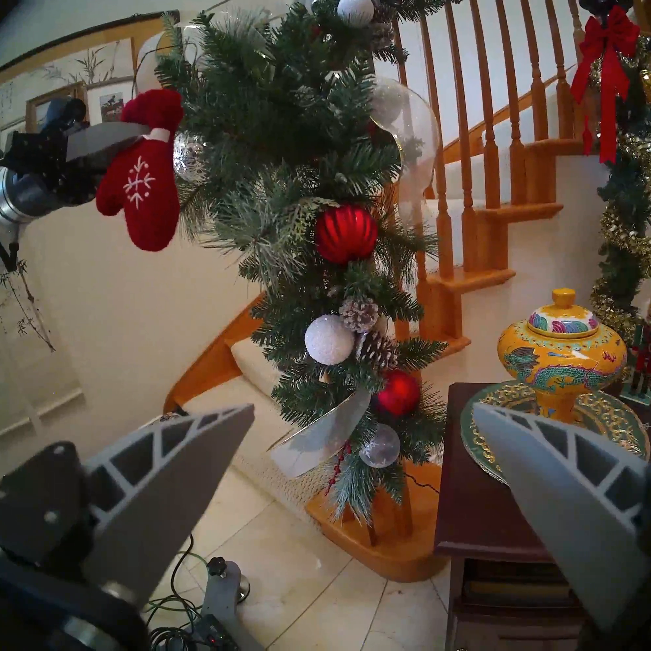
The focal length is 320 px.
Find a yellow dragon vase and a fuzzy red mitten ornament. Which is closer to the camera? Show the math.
Yellow dragon vase: pixel (566, 356), depth ≈ 32.1 cm
Fuzzy red mitten ornament: pixel (137, 184), depth ≈ 21.5 cm
Compare the depths: 21.5 < 32.1
Answer: fuzzy red mitten ornament
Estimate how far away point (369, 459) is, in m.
0.553
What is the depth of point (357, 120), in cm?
34.5
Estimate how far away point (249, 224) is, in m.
0.325
